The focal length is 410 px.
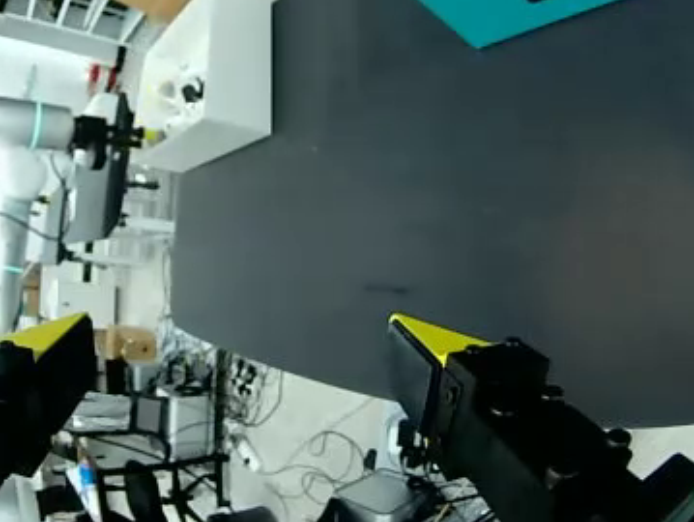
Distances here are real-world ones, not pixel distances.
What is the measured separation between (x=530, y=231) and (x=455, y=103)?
6.88 inches

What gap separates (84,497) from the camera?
4.961 ft

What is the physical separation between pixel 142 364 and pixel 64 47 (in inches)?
161.57

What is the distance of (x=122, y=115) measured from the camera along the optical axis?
5.231ft

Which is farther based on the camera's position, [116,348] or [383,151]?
[116,348]

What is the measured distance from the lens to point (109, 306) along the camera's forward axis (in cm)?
341.1

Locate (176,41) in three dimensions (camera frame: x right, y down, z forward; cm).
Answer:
(-37.1, -49.3, 76.9)

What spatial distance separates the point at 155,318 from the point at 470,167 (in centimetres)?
290.7

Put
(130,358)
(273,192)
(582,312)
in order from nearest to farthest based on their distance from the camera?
(582,312), (273,192), (130,358)

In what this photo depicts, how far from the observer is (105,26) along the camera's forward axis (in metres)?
3.945

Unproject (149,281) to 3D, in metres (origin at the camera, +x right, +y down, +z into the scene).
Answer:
(-1.538, 0.203, 2.987)

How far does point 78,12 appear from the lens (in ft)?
11.823

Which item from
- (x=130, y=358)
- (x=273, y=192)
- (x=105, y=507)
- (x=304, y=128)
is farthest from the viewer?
(x=130, y=358)

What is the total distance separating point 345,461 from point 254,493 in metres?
0.701

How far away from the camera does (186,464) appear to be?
187.3cm

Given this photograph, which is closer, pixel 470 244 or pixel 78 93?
pixel 470 244

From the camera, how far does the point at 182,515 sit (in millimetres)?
2092

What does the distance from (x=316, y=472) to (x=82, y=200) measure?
1847 millimetres

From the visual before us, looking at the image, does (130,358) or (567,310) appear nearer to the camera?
(567,310)

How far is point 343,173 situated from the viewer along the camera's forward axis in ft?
1.894

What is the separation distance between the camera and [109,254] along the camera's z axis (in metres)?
3.272

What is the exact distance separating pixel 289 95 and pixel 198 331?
0.535 metres

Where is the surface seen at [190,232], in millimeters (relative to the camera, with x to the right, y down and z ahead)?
(-360, -60, 898)
